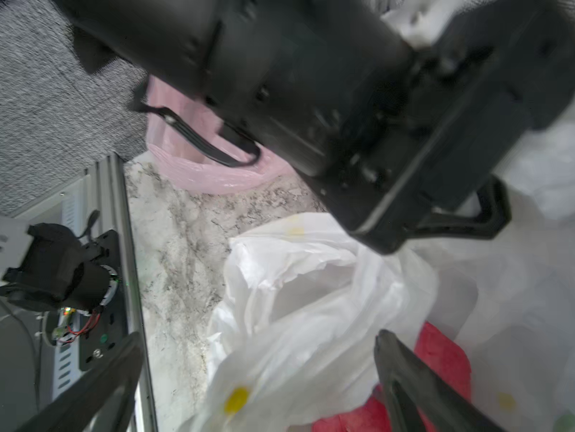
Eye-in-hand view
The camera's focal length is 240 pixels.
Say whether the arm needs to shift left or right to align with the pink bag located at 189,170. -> left
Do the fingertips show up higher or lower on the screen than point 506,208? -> lower
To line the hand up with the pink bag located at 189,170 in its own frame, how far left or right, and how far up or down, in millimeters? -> left: 122, down: 37
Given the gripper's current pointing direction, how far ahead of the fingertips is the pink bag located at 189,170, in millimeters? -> 322
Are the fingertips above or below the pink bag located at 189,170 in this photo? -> below
